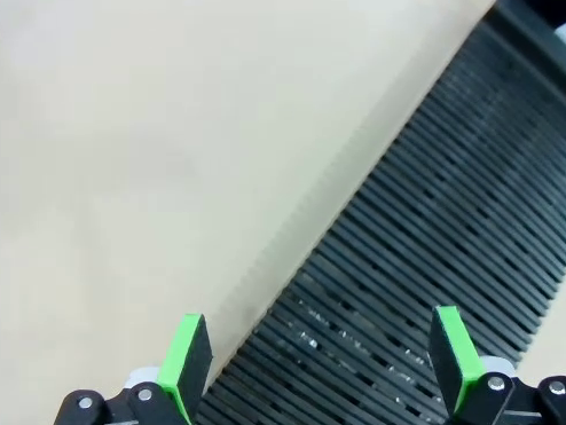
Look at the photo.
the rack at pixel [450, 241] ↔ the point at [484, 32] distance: 18.0 centimeters
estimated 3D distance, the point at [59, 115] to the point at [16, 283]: 13.2 centimeters
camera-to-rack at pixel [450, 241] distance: 26.9 centimeters
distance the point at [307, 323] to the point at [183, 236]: 10.2 centimeters
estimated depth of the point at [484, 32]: 29.4 centimeters
